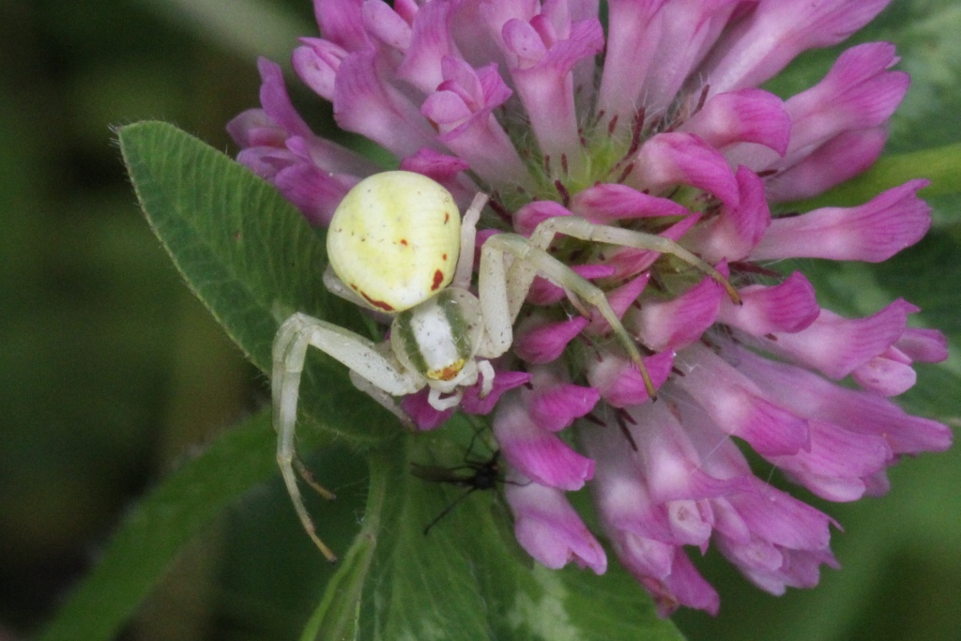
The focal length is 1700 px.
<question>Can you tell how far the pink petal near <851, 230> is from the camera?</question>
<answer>7.7cm</answer>
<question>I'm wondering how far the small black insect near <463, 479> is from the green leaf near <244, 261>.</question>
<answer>1.5cm</answer>
